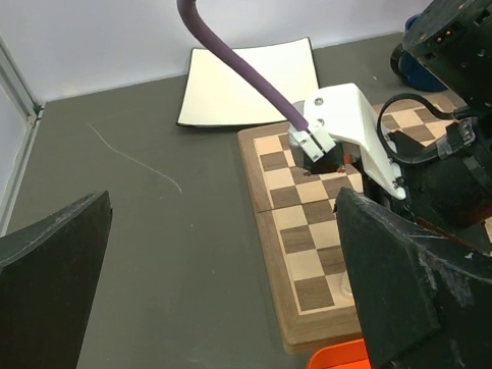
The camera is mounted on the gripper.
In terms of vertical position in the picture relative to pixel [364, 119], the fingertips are further down.
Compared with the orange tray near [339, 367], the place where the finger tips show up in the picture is higher.
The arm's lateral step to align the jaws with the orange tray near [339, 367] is 10 cm to the right.
